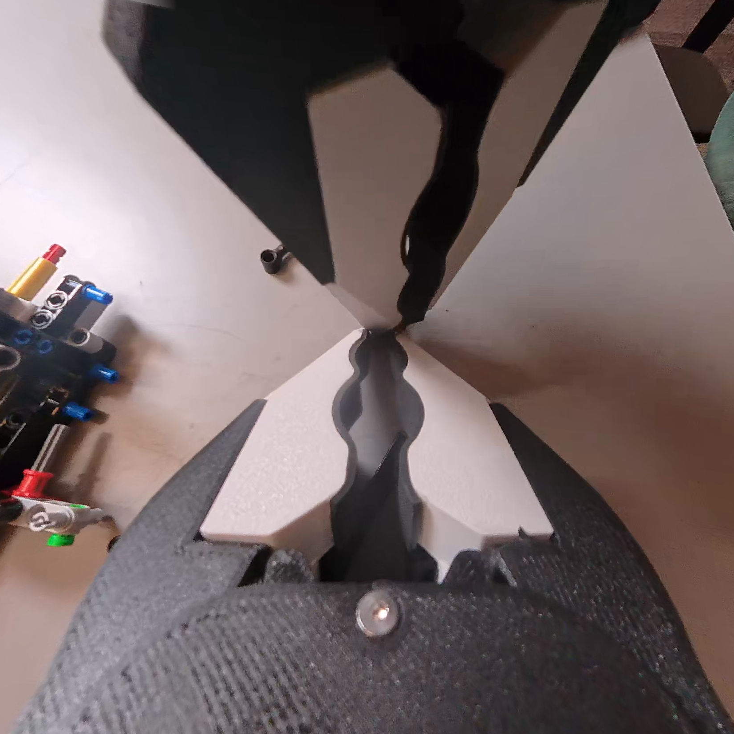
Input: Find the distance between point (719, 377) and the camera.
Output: 157 mm
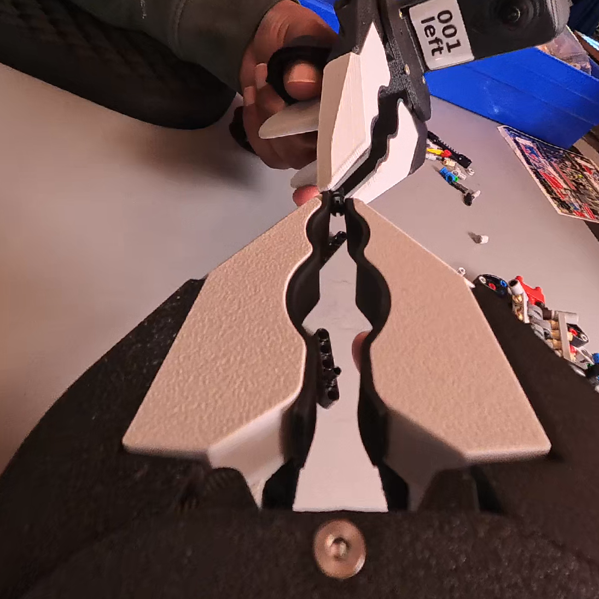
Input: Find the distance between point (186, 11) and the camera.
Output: 279 mm
